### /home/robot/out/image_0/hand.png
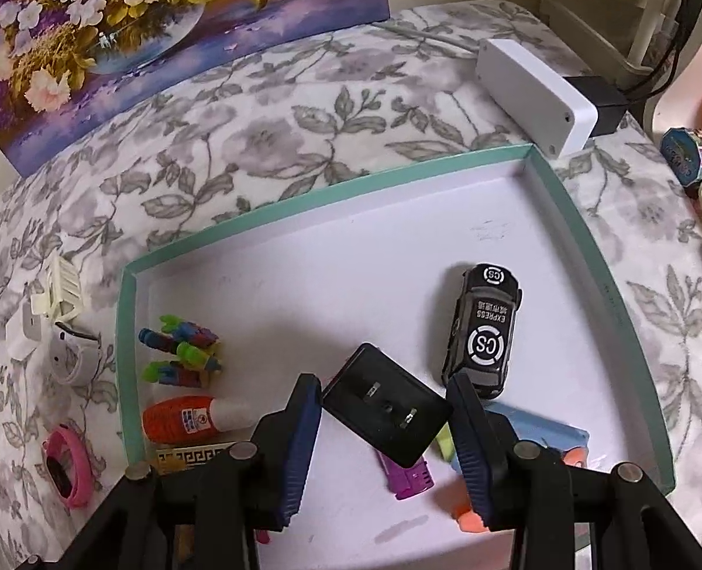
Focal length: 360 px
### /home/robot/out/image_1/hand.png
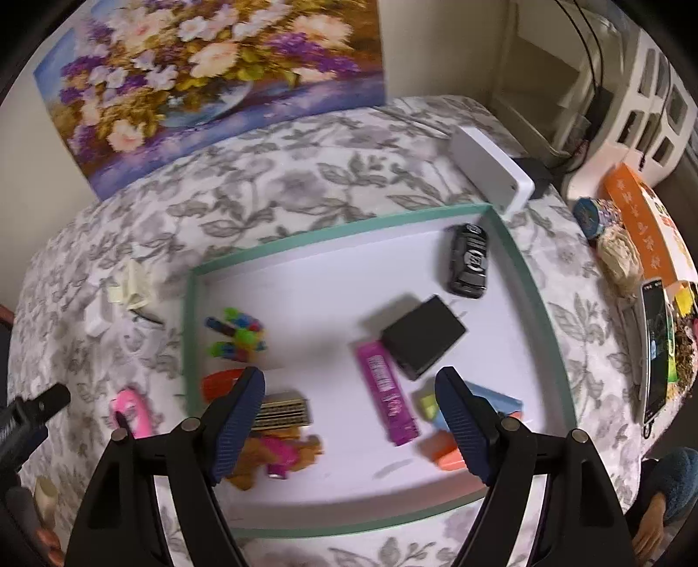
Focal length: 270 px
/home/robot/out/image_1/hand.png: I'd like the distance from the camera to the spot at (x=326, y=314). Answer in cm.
Seen from the camera, the spot at (x=326, y=314) lies at a depth of 21.7cm.
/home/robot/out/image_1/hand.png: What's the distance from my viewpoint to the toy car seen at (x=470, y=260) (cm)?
The image puts the toy car seen at (x=470, y=260) at a depth of 19.5cm.
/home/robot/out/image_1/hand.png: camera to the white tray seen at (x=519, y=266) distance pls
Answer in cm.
The white tray seen at (x=519, y=266) is at a depth of 19.9cm.
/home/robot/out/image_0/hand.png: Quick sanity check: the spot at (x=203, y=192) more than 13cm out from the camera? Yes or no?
yes
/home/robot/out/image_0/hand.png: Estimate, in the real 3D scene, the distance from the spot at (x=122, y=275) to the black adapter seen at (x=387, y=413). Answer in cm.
The straight-line distance between the spot at (x=122, y=275) and the black adapter seen at (x=387, y=413) is 20.3cm.
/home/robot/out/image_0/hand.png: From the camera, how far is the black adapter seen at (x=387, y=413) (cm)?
The distance between the lens and the black adapter seen at (x=387, y=413) is 11.2cm.
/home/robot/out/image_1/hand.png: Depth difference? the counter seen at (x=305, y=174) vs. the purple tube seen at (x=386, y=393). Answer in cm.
The range offset of the counter seen at (x=305, y=174) beyond the purple tube seen at (x=386, y=393) is 10.7cm.
